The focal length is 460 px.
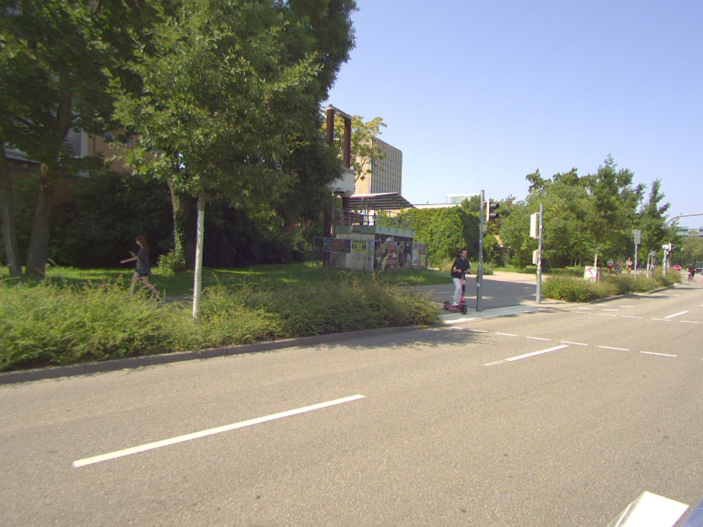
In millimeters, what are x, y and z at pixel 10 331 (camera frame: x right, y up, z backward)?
(-4231, -813, -5760)

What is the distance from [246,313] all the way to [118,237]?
21.8 meters

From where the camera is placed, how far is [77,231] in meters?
22.0

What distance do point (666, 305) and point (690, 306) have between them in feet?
2.45

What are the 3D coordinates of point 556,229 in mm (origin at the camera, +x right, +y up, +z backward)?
(16817, 2676, -37967)

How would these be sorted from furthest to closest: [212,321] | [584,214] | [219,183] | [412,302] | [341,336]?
[584,214] > [412,302] > [341,336] > [219,183] > [212,321]

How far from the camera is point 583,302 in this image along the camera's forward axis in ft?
55.4

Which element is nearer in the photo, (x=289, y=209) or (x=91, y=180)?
(x=289, y=209)

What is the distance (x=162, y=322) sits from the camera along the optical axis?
7.20 metres

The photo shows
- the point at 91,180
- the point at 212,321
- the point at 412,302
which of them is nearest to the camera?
the point at 212,321

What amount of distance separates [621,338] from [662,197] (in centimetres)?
2544

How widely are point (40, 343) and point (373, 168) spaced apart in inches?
1890

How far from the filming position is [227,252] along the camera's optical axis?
2639 cm

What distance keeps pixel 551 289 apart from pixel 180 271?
49.4 feet

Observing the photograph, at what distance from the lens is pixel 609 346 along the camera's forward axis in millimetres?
8267

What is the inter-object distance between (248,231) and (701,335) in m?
21.0

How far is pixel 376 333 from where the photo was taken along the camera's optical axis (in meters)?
9.56

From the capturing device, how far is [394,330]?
987cm

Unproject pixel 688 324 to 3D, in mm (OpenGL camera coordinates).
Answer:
(8153, -1424, -11238)

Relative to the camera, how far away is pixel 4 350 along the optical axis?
19.0ft

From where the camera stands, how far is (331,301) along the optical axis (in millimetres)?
9494

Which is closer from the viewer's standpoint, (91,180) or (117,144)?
(117,144)

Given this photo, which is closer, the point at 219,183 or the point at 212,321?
the point at 212,321
